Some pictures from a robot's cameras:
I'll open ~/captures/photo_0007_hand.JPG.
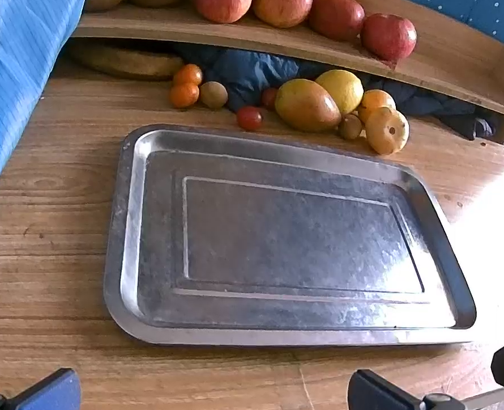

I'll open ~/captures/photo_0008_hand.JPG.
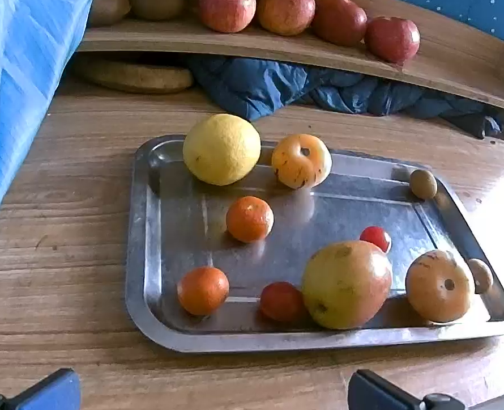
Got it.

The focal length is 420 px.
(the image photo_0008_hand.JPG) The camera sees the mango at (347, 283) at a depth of 22.5 cm.
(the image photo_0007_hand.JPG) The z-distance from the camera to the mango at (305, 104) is 40.4 cm.
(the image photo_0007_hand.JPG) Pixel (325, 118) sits 41.3 cm from the camera.
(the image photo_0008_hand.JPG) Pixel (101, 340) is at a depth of 20.8 cm.
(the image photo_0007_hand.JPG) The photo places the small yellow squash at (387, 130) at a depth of 42.5 cm.
